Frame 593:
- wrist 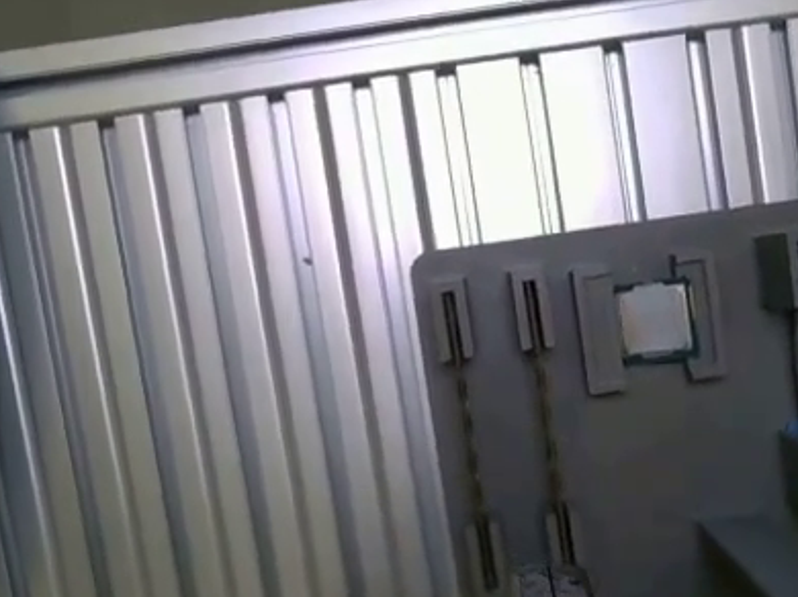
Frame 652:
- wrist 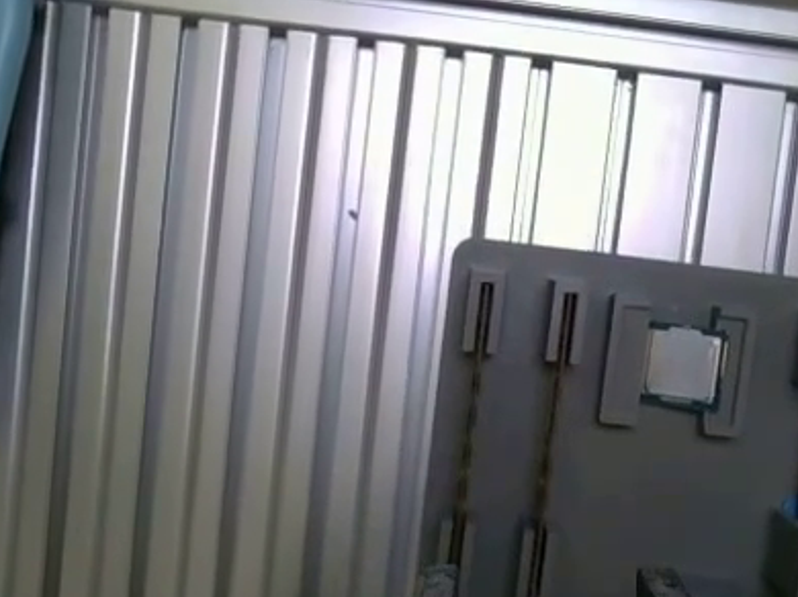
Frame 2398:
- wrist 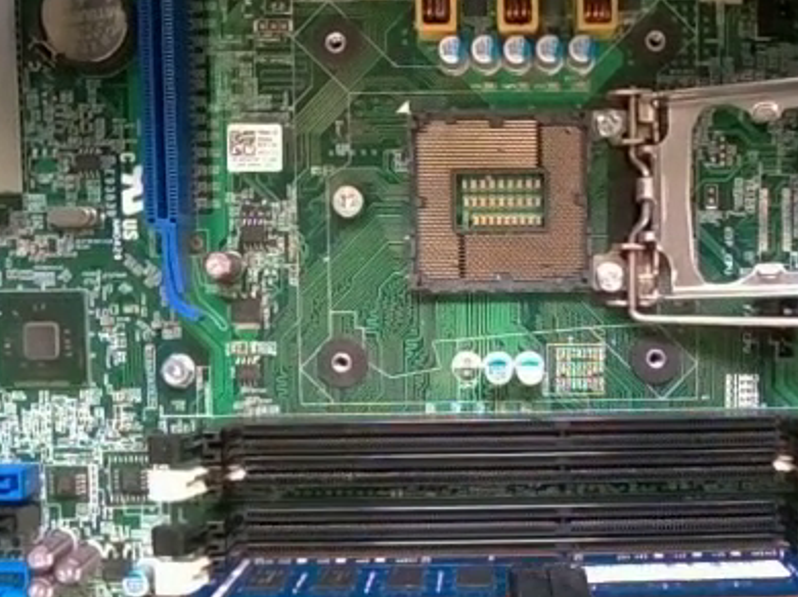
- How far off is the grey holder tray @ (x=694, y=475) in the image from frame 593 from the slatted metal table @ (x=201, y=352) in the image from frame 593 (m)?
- 0.239 meters or so.
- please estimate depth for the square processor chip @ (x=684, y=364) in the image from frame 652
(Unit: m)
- The depth is 0.356 meters.
